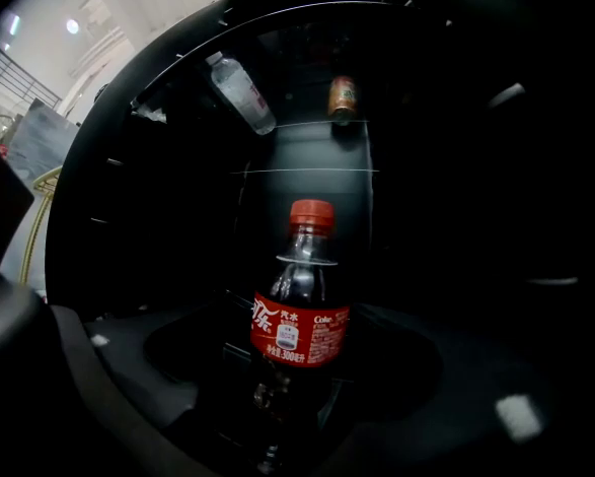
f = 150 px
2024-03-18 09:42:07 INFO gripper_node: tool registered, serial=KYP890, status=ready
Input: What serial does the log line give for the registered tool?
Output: The serial is KYP890.
Input: Give me the depth of the spot at pixel (308, 283).
Output: 7.6 cm
Input: What's the depth to the spot at pixel (297, 279)?
Output: 7.7 cm
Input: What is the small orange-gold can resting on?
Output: A dark surface
Input: Tell me if the brown can at (344, 97) is nearer to the camera than 40 cm. (Y/N)
Output: Y
Input: What depth would a depth sensor at the camera report for the soda bottle at (300, 319)?
Output: 6.8 cm
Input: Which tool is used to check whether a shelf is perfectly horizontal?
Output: A spirit level
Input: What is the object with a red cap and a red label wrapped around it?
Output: It is a bottle of Coke.
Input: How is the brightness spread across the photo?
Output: Most of the photo is very dark, while the top left corner is bright.
